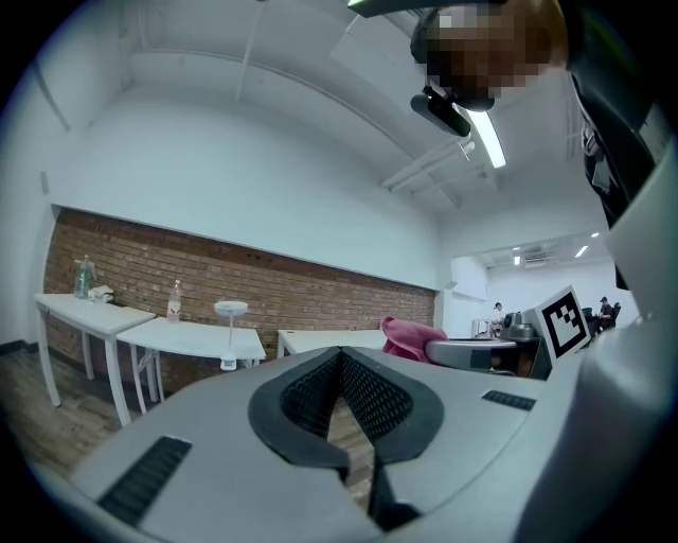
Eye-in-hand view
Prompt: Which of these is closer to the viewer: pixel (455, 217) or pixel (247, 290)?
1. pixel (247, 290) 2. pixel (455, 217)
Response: 1

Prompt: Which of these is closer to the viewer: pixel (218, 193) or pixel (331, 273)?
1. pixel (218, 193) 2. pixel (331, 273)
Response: 1

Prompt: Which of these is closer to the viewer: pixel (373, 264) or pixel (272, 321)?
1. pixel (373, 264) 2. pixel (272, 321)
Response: 2

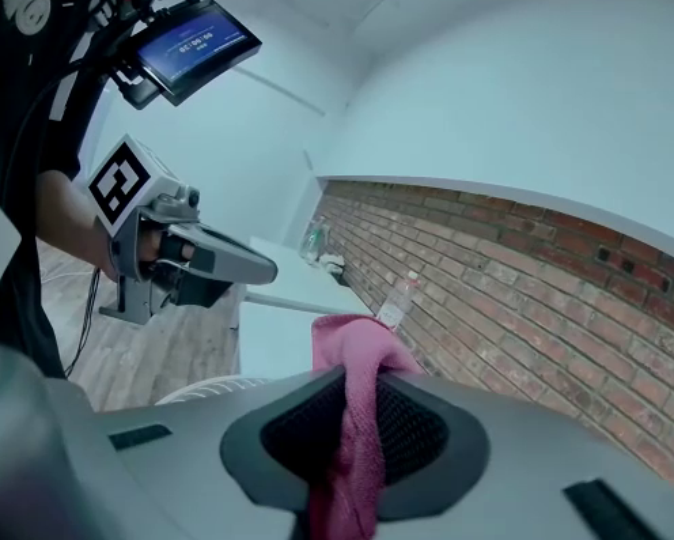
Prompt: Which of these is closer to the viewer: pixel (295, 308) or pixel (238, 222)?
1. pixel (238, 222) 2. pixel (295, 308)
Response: 2

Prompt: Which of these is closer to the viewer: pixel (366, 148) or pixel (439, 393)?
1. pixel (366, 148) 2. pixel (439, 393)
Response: 2

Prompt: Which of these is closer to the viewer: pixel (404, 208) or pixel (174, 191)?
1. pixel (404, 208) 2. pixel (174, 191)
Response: 2

